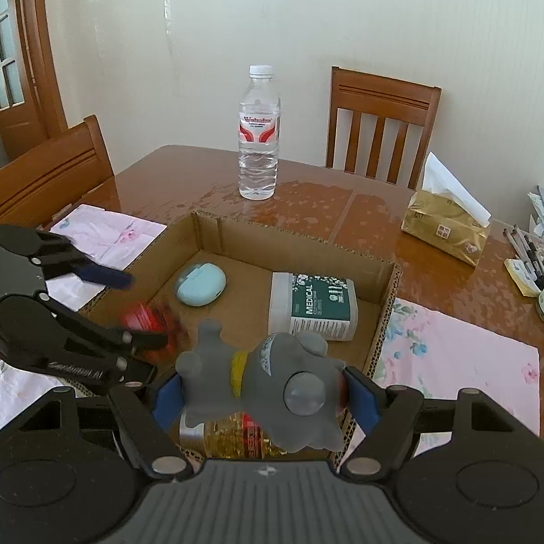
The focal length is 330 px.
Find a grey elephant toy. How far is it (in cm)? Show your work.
Position in the image: (286, 384)
Opposite edges: (181, 376), (342, 397)
Size in the image = √((342 − 181)² + (397 − 376)²) = 162 px
Real size ≈ 6.0 cm
Distance from the camera = focal length × real size / size in the image = 330 × 6.0 / 162 = 12.2 cm
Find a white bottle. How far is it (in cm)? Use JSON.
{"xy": [259, 109], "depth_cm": 42.1}
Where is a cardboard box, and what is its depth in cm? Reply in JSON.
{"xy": [250, 250], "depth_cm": 38.9}
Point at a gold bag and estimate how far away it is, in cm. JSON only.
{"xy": [434, 218], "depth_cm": 42.3}
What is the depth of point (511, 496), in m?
0.038
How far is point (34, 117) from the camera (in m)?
1.462
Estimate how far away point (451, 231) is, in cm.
41.3
